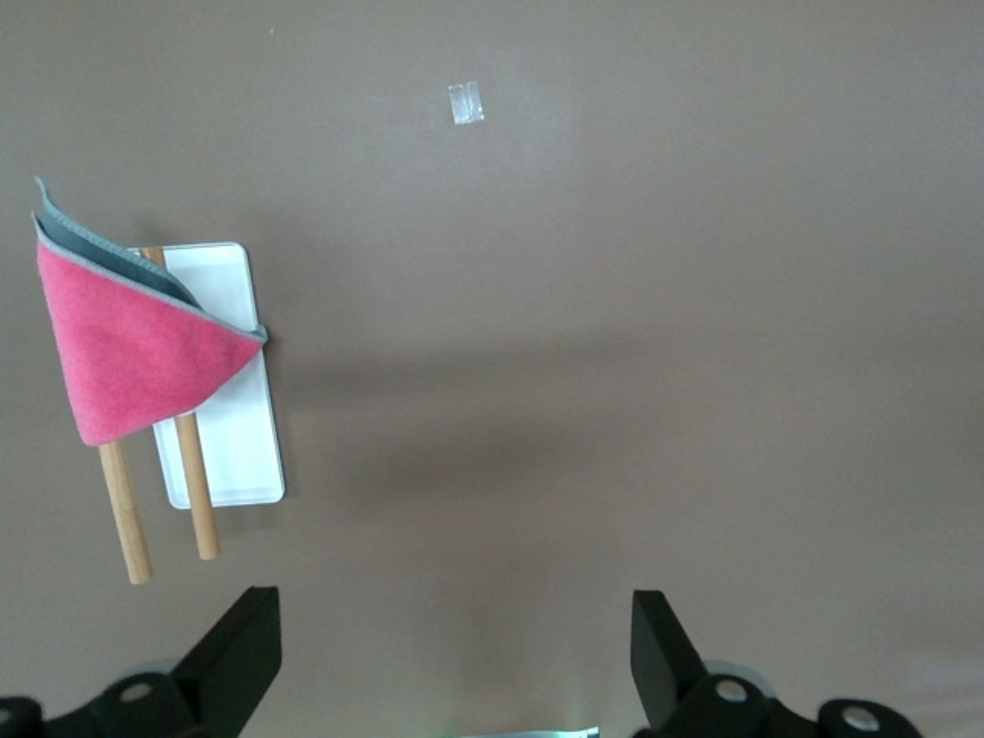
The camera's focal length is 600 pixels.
Question: Please tell me the depth of the cloth seen at (145,354) as seen from the camera. Give it in centimetres. A rough figure will do. Write numbers in words.
Answer: forty centimetres

Question: Say the depth of the white tray seen at (237,429). Give it in centimetres. A rough figure will do. Write numbers in words.
Answer: fifty-four centimetres

Question: So is the white tray seen at (237,429) left of the fingers, or right of them?
Answer: left

